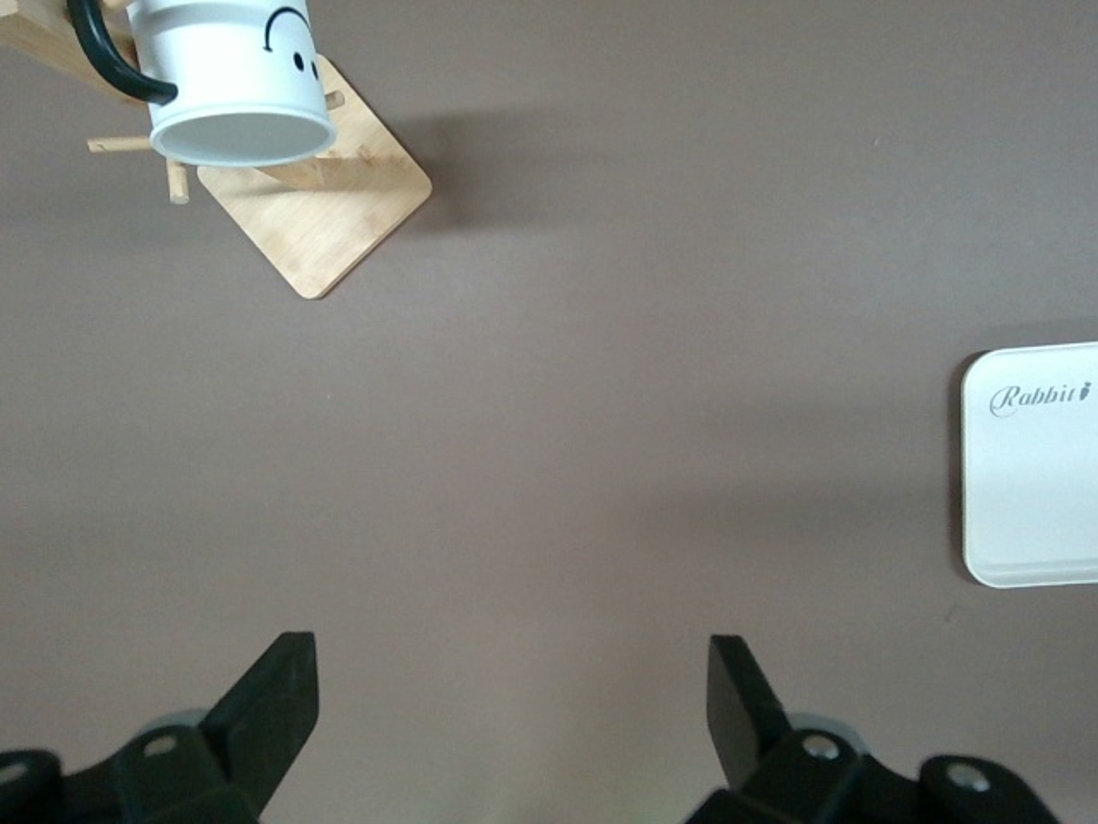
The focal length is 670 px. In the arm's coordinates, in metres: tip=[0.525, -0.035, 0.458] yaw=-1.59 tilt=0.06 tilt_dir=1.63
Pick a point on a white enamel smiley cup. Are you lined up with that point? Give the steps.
White enamel smiley cup: pixel (227, 81)
Spot straight below the gripper: (573, 439)
Error right in the image ≈ -0.151 m
Error up in the image ≈ 0.212 m
Image right, in the arm's axes = (cos(yaw), sin(yaw)) = (cos(-1.59), sin(-1.59)) = (-0.019, -1.000)
Image up, in the arm's axes = (-sin(yaw), cos(yaw)) = (1.000, -0.019)
Move = error right · image right + error up · image up = -0.151 · (-0.019, -1.000) + 0.212 · (1.000, -0.019) = (0.215, 0.147) m
New position = tip + move = (0.525, -0.035) + (0.215, 0.147) = (0.740, 0.112) m
Length of the move = √(0.215² + 0.147²) = 0.260 m
Lined up (within 0.02 m)? 0.260 ≥ 0.02, so no
